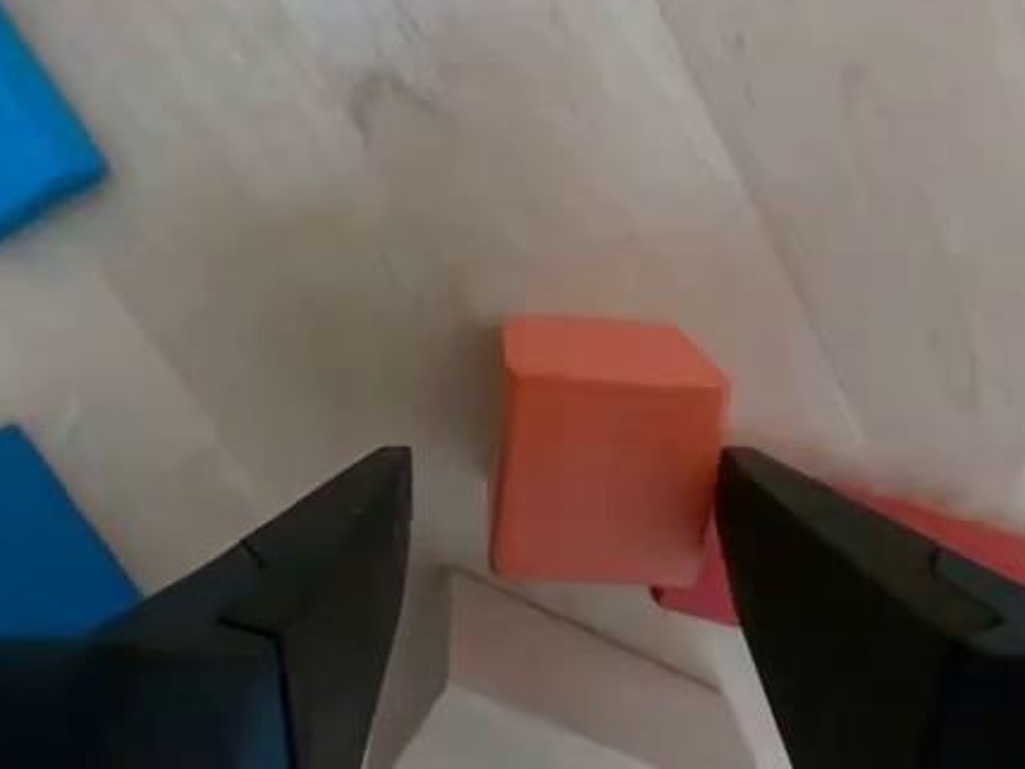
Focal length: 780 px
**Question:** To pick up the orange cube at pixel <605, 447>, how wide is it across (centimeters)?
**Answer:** Approximately 2.9 cm.

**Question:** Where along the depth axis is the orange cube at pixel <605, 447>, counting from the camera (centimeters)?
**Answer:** Approximately 10.3 cm.

